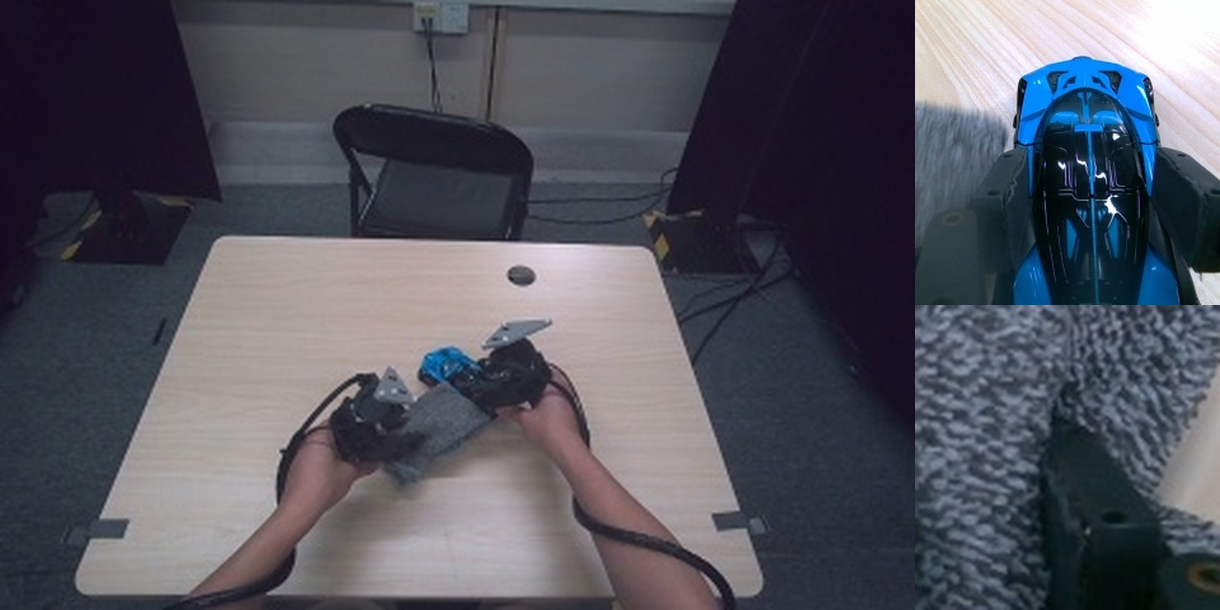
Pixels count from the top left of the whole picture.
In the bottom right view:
### How far does the camera sit from the spot at pixel x=1012, y=351 in cm? Round it. Format: JSON
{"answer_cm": 9}

### Looking at this photo, what's the depth of the spot at pixel x=961, y=598 in cm? Round it. Format: JSON
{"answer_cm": 8}

### How far is the spot at pixel x=1177, y=344 from me, looking through this camera in cm? Round it. Format: JSON
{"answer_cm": 10}

### how far is it the spot at pixel x=1068, y=554 to the spot at pixel x=1180, y=322
In cm, please. Round it. Format: JSON
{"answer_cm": 4}

### What's the camera depth reading for the spot at pixel x=1180, y=322 in cm? Round it. Format: JSON
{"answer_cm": 10}

### Range to the spot at pixel x=916, y=319 in cm? Round it. Format: JSON
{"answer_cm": 9}

